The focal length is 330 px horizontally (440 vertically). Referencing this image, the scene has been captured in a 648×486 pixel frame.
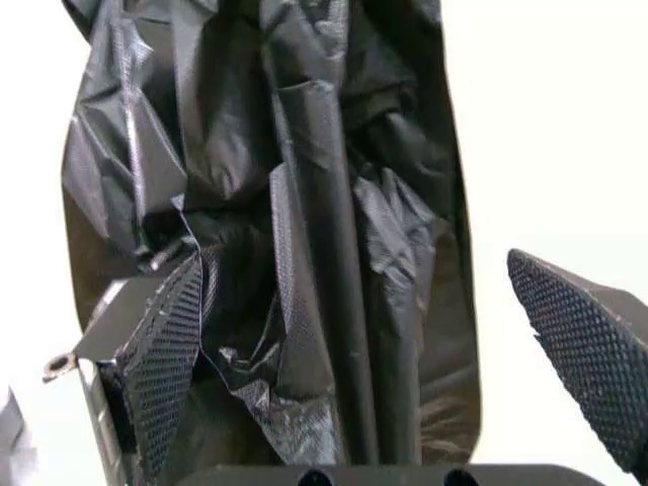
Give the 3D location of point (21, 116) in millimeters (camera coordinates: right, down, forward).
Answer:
(-276, -89, 301)

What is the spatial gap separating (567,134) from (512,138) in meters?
0.039

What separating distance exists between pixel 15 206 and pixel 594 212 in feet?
1.742

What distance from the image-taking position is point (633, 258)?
263 millimetres

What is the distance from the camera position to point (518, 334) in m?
0.297

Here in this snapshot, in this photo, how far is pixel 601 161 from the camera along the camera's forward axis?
0.245 meters

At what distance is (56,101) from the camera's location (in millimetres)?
292

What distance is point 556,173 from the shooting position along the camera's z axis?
0.827 ft

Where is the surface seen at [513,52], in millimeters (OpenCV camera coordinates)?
(139, -104, 233)

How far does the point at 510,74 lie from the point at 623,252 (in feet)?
0.482

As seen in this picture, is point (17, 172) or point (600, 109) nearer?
point (600, 109)

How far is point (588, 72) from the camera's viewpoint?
0.230 m

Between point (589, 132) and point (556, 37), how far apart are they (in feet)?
0.194

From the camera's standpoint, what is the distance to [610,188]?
0.250 meters

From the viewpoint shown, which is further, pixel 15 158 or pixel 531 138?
pixel 15 158

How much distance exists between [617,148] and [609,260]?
0.229 feet

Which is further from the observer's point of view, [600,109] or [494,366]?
[494,366]

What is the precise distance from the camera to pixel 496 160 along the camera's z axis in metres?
0.255

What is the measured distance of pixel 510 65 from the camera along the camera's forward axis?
0.235 meters

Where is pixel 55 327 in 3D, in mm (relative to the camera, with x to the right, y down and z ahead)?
(-300, 69, 368)

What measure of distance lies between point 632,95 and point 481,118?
101 mm
